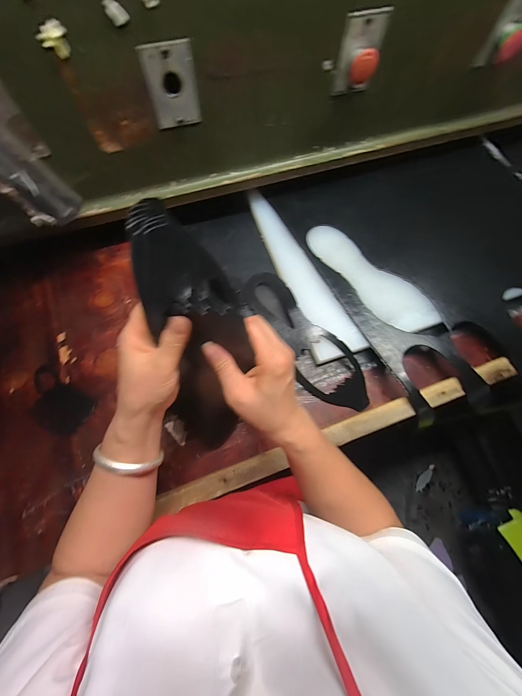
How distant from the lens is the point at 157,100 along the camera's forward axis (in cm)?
37.0

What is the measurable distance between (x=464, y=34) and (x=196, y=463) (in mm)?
784

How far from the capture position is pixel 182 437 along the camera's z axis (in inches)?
17.49

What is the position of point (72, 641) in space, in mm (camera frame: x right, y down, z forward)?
(-139, 216, 200)

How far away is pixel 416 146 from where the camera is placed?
55.8 cm

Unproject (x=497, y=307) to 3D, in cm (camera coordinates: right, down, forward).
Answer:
(44.7, -7.7, 51.3)

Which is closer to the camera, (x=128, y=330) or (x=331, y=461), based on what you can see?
(x=128, y=330)

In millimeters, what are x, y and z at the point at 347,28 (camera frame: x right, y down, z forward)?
(117, -428, 365)

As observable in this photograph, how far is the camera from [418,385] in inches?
18.97

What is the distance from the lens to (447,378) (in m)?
0.465

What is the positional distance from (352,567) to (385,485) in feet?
3.629

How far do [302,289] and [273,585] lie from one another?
41.6cm

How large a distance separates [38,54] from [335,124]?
1.399 feet

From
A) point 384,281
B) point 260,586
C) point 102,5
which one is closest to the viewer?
point 260,586

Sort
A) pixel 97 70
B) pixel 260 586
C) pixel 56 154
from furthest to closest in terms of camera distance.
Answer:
pixel 56 154
pixel 97 70
pixel 260 586

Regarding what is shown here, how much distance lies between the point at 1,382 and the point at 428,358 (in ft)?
2.418

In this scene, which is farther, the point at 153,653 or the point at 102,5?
the point at 102,5

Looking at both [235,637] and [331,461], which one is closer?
[235,637]

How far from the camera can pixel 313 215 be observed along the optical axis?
58.1 cm

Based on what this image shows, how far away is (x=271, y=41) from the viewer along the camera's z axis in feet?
1.176

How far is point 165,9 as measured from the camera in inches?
11.77

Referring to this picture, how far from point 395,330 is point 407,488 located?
1026 mm

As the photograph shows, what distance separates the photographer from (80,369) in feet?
1.568
